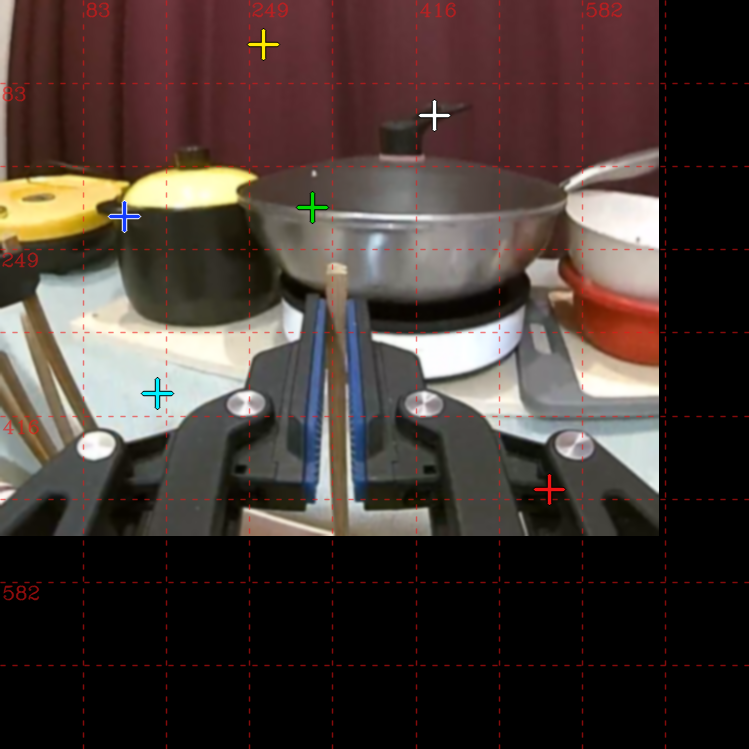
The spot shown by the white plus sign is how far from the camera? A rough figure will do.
49 cm
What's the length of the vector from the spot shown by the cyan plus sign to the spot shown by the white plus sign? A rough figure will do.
41 cm
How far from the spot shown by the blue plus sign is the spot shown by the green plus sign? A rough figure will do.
26 cm
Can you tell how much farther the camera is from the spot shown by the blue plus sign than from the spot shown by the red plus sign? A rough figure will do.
45 cm
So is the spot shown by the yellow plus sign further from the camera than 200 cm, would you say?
no
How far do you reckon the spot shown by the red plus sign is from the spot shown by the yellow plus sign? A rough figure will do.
90 cm
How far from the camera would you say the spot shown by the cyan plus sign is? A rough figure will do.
45 cm
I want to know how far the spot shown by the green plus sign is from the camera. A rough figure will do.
37 cm
